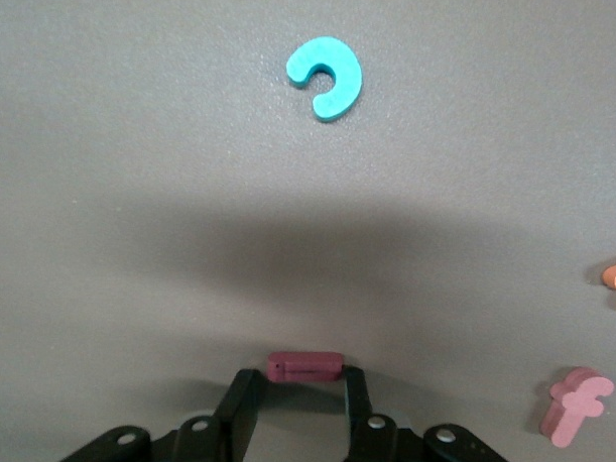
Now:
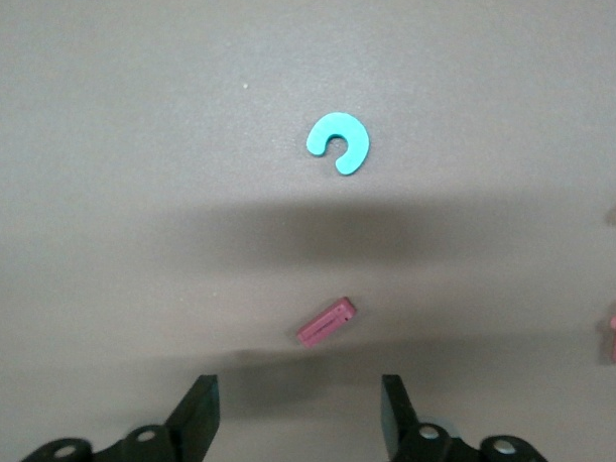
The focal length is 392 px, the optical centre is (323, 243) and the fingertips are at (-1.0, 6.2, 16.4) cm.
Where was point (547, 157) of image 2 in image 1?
[550, 184]
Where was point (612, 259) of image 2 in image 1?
[577, 320]
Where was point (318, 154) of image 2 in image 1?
[296, 82]
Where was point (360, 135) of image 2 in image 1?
[352, 74]
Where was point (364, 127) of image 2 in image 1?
[359, 65]
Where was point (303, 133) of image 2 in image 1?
[286, 52]
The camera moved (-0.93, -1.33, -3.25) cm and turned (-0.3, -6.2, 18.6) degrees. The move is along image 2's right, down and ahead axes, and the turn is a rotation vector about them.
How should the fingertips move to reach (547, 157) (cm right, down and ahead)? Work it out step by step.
Same point in image 1: (550, 184)
Lens distortion: small
Without the rotation = (550, 184) rotated by (0.3, 6.2, -18.6) degrees = (576, 96)
Parallax in y = 96 − 157 = -61 px
Pixels from centre = 96 − 243 = -147 px
Depth = (focal length × move down − pixels from centre × move ahead) / parallax = (392 × (-1.33) − (-147) × (-3.25)) / (-61) = (-521.36 − 477.75) / (-61) = -999.11 / (-61) = 16.4 cm
Right of the camera = (x − centre x) × depth / focal length = (547 − 323) × 16.4 / 392 = 9.4 cm
Down from the camera = (y − centre y) × depth / focal length = (157 − 243) × 16.4 / 392 = -3.6 cm
Offset = (right, down, depth) − fingertips = (9.4, -3.6, 16.4) − (-1.0, 6.2, 16.4) = (10.4, -9.8, 0.0) cm
Between the fingers? no
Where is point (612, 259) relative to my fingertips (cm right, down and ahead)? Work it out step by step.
Same point in image 1: (577, 320)
Lens distortion: small
Without the rotation = (577, 320) rotated by (0.3, 6.2, -18.6) degrees = (654, 225)
Parallax in x = 654 − 612 = 42 px
Pixels from centre = 654 − 323 = 331 px
Depth = (focal length × move right − pixels from centre × move ahead) / parallax = (392 × (-0.93) − 331 × (-3.25)) / 42 = (-364.56 − (-1075.75)) / 42 = 711.19 / 42 = 16.9 cm
Right of the camera ≈ 12.6 cm
Down from the camera ≈ 0.7 cm
Offset = (right, down, depth) − fingertips = (12.6, 0.7, 16.9) − (-1.0, 6.2, 16.4) = (13.6, -5.5, 0.5) cm
Between the fingers? no
